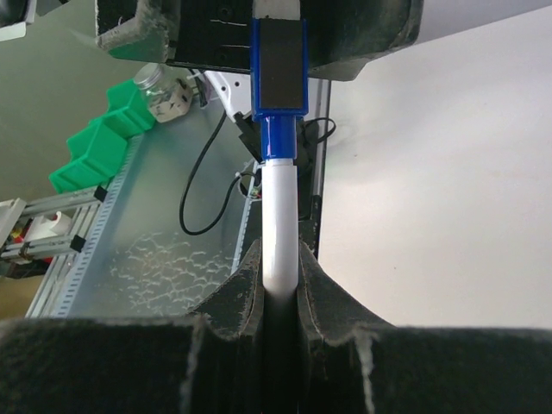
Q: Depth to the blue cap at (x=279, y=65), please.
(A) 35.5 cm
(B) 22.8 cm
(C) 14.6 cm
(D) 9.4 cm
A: (D) 9.4 cm
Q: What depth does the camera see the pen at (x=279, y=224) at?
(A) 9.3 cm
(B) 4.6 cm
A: (A) 9.3 cm
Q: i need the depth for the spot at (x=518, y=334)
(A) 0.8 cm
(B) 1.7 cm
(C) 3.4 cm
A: (C) 3.4 cm
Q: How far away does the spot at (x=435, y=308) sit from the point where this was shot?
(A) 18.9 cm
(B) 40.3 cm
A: (B) 40.3 cm
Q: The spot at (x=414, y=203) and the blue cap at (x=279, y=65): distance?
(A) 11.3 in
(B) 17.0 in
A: (B) 17.0 in
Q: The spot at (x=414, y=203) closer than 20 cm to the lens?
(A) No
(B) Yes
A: (A) No
